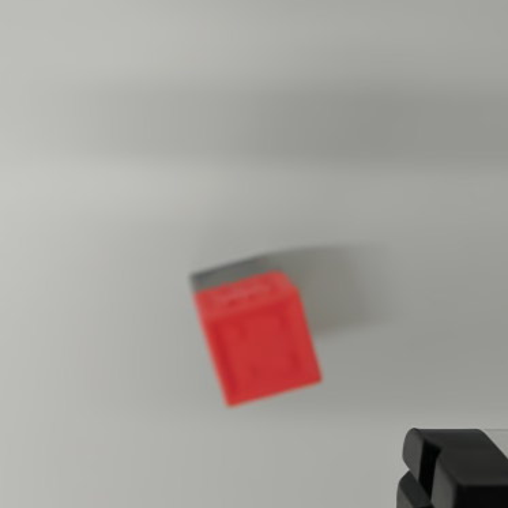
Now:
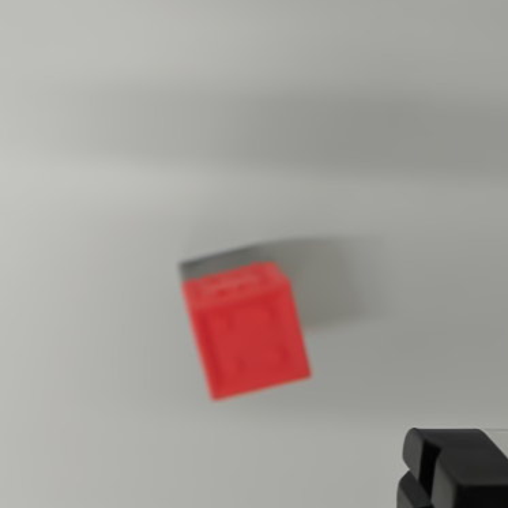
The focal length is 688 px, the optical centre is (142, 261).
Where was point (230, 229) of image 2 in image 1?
[239, 240]
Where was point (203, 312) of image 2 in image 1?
[215, 322]
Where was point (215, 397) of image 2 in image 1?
[229, 403]
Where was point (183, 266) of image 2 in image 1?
[194, 277]
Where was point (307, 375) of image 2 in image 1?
[317, 380]
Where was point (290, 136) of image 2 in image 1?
[295, 149]
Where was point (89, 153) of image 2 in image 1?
[100, 169]
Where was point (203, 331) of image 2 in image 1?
[216, 340]
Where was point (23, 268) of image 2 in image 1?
[39, 282]
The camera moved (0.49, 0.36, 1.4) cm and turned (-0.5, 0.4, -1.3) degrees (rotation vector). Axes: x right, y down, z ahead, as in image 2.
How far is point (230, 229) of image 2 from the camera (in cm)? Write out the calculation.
Match in image 1: (239, 240)
Lens distortion: small
Without the rotation = (239, 240) rotated by (0.5, -0.4, 1.3) degrees = (235, 236)
Shift in y = 236 − 229 = 7 px, too small to triangulate
Estimated depth ≈ 45.2 cm
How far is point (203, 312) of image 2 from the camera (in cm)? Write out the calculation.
Match in image 1: (215, 322)
Lens distortion: small
Without the rotation = (215, 322) rotated by (0.5, -0.4, 1.3) degrees = (209, 317)
Shift in x = 209 − 203 = 6 px, too small to triangulate
Estimated depth ≈ 35.9 cm
